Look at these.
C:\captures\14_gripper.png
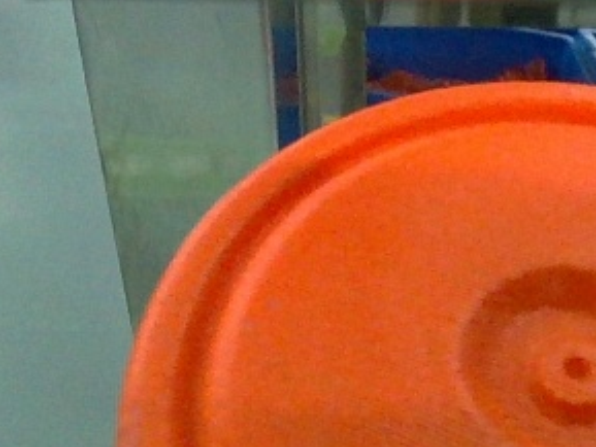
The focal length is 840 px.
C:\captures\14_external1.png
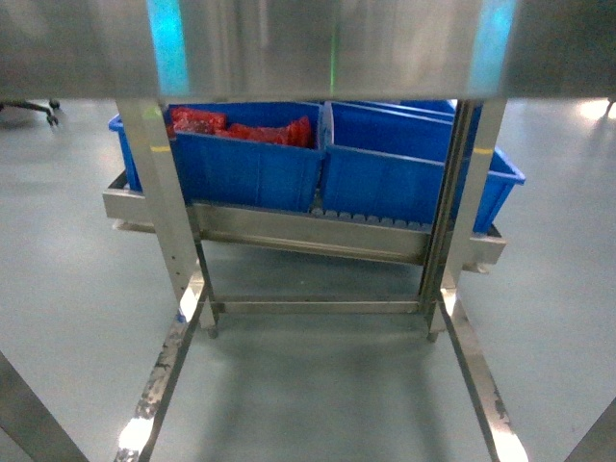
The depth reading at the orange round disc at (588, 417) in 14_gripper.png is 6.9 centimetres.
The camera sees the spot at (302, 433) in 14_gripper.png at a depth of 7.0 centimetres.
